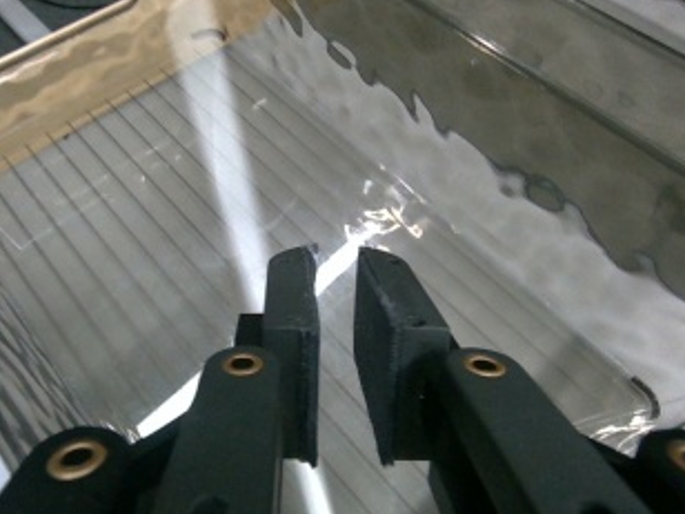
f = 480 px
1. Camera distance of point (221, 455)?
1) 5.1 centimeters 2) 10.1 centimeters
1
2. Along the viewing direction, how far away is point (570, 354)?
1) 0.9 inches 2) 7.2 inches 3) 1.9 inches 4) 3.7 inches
2
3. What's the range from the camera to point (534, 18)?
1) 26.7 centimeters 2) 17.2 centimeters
2
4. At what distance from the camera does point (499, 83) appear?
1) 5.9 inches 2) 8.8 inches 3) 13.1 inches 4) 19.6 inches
1
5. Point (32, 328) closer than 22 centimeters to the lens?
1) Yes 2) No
1
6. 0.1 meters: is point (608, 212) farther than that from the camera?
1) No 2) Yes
2
